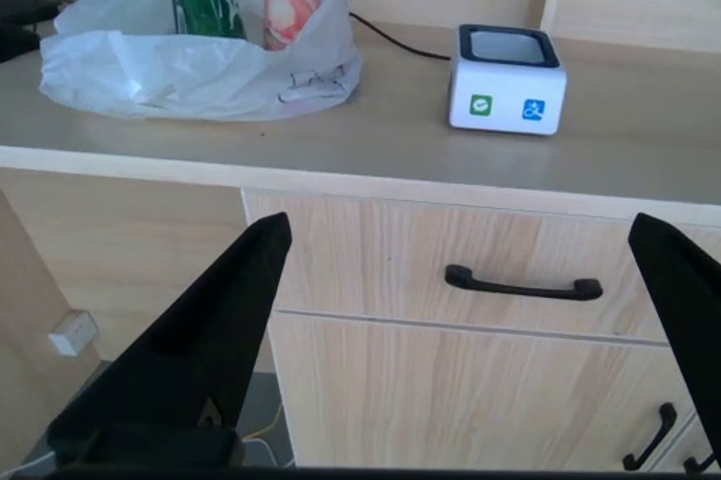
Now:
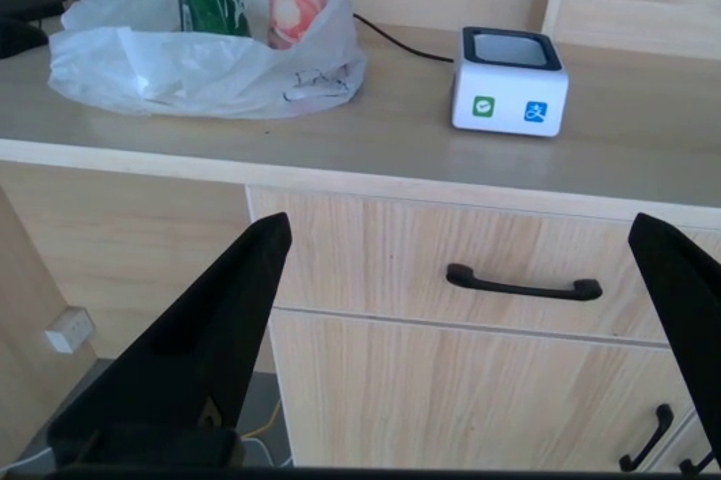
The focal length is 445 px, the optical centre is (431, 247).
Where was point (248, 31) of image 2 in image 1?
[243, 33]
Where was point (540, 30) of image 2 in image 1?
[538, 27]
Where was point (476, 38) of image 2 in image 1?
[473, 36]
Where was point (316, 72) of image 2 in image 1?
[311, 73]
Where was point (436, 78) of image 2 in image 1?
[433, 76]
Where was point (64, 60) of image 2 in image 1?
[55, 65]
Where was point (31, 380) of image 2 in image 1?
[35, 383]
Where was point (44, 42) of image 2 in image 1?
[36, 47]
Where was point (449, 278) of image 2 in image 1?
[448, 279]
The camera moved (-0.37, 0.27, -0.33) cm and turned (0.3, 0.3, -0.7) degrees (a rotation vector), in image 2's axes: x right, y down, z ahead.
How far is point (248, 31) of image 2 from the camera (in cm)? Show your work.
In image 1: (243, 33)
Lens distortion: small
Without the rotation = (243, 33) rotated by (-0.3, -0.3, 0.7) degrees = (243, 33)
Shift in x = 243 - 248 = -5 px, too small to triangulate
Depth by eye ≈ 45.6 cm
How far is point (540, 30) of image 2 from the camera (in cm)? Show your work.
In image 1: (538, 27)
Lens distortion: small
Without the rotation = (538, 27) rotated by (-0.3, -0.3, 0.7) degrees = (538, 31)
Shift in x = 538 - 540 = -2 px, too small to triangulate
Depth by eye ≈ 62.3 cm
